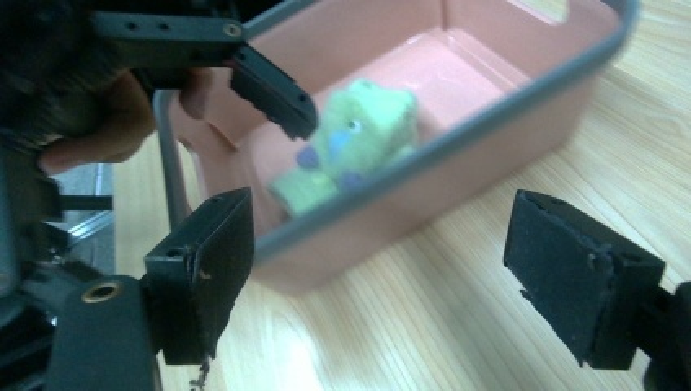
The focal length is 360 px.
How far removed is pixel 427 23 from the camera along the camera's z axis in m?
0.33

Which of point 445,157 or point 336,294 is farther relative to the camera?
point 336,294

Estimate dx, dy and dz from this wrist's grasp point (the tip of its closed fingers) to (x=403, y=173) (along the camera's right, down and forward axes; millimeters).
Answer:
(19, -17, 57)

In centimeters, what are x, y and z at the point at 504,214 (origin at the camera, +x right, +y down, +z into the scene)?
(10.3, 1.2, 22.9)

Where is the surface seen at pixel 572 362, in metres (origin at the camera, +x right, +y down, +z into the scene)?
(0.116, 0.085, 0.178)

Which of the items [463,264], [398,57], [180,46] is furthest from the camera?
[398,57]

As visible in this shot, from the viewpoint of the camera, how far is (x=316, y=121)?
139 millimetres

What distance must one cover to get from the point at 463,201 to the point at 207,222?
0.20 m

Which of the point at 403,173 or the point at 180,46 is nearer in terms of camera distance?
the point at 180,46

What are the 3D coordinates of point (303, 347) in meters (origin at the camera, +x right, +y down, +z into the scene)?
(-0.026, 0.097, 0.224)

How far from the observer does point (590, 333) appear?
6.7 cm

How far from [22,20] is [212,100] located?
19.5cm

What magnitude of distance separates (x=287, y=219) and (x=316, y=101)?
12.5cm

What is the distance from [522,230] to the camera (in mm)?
88

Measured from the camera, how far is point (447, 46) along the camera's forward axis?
0.32m

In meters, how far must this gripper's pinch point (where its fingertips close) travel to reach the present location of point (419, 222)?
0.13

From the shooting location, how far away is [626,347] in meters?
0.07

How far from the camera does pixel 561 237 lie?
0.07m

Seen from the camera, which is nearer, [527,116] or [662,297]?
[662,297]

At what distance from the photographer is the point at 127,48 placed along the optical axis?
0.12 m

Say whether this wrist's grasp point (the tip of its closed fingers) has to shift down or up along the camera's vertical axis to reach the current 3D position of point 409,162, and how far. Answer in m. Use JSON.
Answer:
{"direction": "up", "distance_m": 0.022}

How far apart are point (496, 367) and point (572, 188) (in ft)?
0.40

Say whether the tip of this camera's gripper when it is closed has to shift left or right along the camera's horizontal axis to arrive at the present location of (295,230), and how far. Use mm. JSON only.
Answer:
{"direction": "left", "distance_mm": 32}

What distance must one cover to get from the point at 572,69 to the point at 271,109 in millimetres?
140

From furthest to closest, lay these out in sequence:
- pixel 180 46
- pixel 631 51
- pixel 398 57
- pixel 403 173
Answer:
pixel 398 57 > pixel 631 51 > pixel 403 173 > pixel 180 46

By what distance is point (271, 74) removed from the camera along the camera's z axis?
0.14 meters

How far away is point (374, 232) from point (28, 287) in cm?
15.5
